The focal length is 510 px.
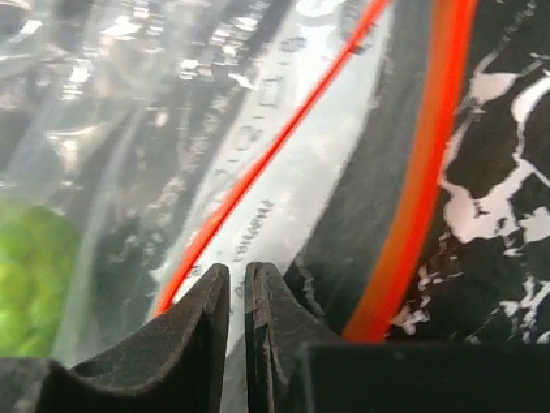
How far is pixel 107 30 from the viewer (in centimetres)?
25.7

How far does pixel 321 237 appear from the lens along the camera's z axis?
147 millimetres

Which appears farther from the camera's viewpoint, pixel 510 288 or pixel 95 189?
pixel 95 189

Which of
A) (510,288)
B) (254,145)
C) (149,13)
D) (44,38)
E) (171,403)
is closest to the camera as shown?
(171,403)

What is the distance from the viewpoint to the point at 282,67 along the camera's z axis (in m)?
0.170

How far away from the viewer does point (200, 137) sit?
0.645 ft

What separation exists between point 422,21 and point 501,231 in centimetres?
5.9

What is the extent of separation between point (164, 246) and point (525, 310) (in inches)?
5.30

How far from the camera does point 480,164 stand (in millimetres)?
118

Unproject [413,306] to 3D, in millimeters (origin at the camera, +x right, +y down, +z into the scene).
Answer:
(34, 24, 125)

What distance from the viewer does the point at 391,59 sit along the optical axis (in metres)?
0.140

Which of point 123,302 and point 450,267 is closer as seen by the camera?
point 450,267

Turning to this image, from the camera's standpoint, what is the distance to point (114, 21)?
25.2cm

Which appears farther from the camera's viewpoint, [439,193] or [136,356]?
[439,193]

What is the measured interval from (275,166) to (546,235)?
84 millimetres

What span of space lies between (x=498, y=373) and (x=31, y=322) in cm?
20.4

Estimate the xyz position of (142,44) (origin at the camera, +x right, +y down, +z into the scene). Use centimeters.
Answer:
(-6.0, -7.3, 23.2)

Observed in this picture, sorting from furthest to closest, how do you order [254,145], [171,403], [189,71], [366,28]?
[189,71] → [254,145] → [366,28] → [171,403]

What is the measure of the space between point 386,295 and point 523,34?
6.8 cm

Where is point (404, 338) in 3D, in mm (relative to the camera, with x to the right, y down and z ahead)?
(32, 32, 125)

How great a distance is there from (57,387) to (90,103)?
24.4cm

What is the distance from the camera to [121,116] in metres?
0.238

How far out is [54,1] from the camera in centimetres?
28.8
